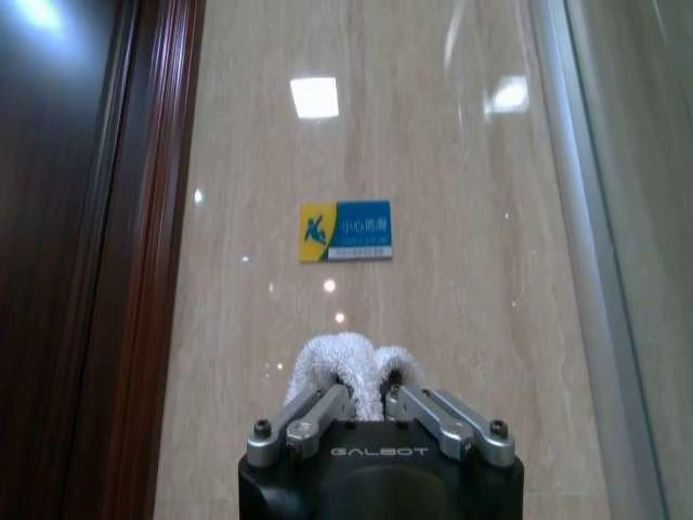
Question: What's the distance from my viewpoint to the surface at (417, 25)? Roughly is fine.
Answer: 58cm, roughly.

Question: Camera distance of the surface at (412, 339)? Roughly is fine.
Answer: Depth: 43cm.

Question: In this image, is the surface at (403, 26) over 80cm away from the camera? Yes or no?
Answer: no

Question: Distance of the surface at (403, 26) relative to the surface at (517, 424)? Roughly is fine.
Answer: Approximately 48cm.

